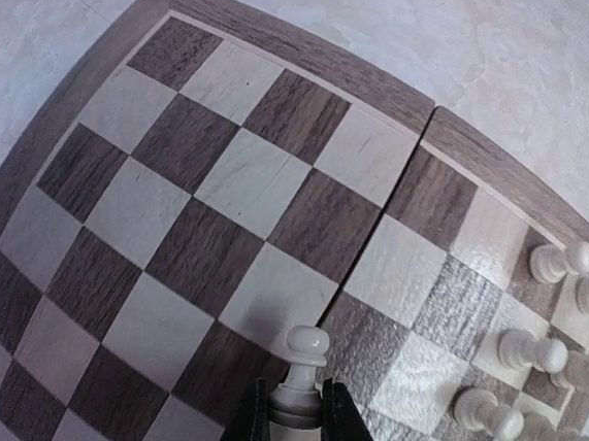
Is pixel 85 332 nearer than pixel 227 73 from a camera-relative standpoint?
Yes

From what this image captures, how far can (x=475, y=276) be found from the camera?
123 millimetres

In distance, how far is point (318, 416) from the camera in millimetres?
77

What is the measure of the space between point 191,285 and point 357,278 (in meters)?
0.055

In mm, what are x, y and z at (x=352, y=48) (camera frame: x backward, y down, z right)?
(-168, -86, 29)

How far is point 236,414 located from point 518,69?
0.734 feet

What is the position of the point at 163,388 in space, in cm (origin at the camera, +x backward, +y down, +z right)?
(-10.7, 5.6, -4.4)

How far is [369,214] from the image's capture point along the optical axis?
0.124 meters

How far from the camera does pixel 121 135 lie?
4.90 inches

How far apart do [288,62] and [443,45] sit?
99 millimetres

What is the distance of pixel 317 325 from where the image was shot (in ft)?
0.379

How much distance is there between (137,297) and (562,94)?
0.254 m

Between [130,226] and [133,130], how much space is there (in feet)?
0.121

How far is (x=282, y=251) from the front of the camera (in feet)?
0.393

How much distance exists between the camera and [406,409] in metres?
0.112

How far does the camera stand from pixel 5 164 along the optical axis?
4.69 inches

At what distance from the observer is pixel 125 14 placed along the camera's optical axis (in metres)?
0.137

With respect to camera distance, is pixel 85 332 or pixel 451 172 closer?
pixel 85 332

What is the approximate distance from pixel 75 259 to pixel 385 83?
135 mm

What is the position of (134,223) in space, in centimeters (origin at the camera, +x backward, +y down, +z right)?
(-11.8, 0.1, -5.5)
